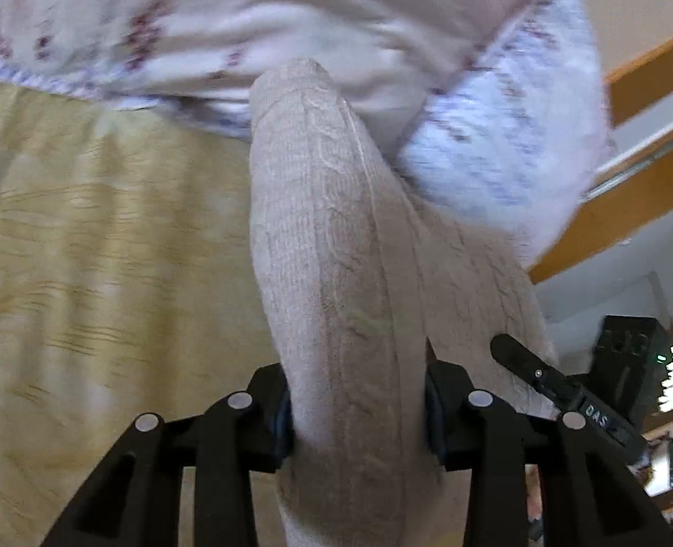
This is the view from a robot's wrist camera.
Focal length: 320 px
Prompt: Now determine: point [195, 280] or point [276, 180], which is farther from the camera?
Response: I'd go with point [195, 280].

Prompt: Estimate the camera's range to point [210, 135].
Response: About 18.2 cm from the camera.

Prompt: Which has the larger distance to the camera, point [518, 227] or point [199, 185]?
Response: Point [518, 227] is farther.

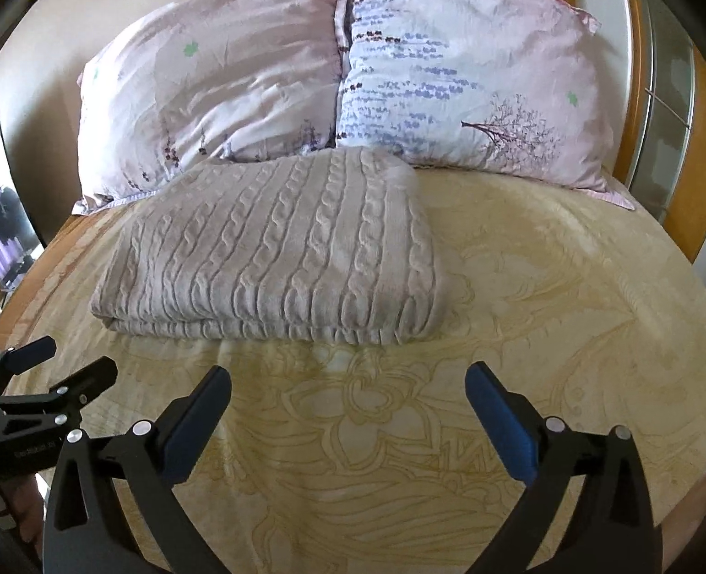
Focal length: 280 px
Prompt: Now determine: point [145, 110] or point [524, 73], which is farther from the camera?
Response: I'd go with point [145, 110].

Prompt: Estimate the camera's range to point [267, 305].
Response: About 12.8 cm from the camera.

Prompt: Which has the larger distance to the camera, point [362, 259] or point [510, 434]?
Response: Point [362, 259] is farther.

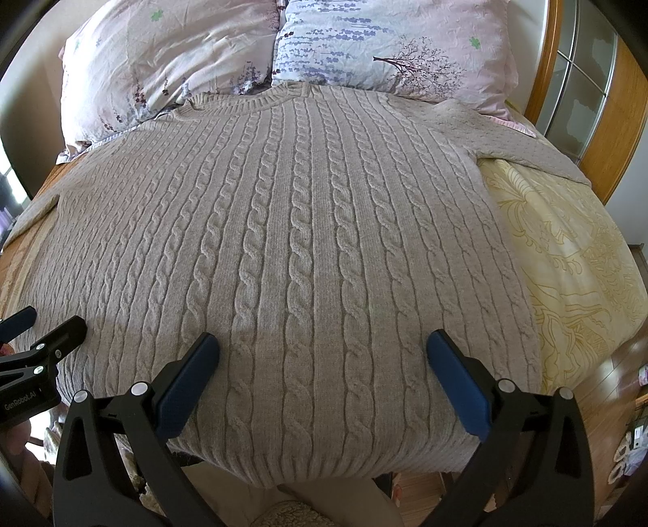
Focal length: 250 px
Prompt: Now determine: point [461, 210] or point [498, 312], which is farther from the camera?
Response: I'd go with point [461, 210].

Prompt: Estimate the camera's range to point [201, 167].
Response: About 19.3 cm from the camera.

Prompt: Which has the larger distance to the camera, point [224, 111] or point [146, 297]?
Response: Point [224, 111] is farther.

